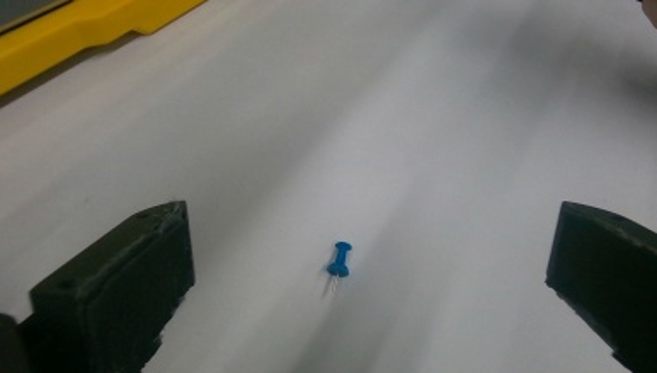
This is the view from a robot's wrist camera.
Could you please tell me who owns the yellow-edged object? Sorry, the photo can't show that.
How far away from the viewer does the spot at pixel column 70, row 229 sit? 14.8 cm
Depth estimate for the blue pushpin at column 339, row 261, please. 15.3 cm
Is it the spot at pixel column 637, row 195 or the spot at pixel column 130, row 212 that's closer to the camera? The spot at pixel column 130, row 212
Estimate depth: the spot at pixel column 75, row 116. 17.5 cm
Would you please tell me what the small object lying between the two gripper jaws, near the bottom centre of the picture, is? It is a blue pushpin.
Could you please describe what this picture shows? A robot gripper's two dark jaws are open over a pale surface with a small blue pin lying between them, and part of a yellow-edged object is visible at the top left.
